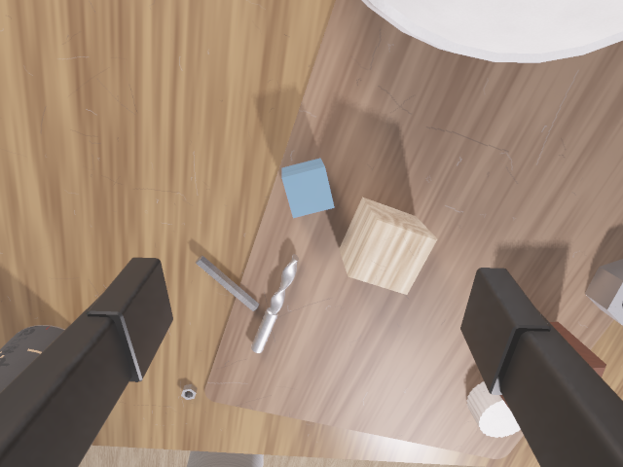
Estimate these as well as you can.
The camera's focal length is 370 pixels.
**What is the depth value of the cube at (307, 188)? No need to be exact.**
around 20cm

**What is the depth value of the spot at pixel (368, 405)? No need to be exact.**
around 29cm

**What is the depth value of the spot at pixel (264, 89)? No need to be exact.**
around 20cm

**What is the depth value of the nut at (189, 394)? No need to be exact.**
around 27cm

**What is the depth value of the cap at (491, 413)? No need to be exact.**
around 28cm

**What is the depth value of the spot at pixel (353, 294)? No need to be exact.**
around 25cm

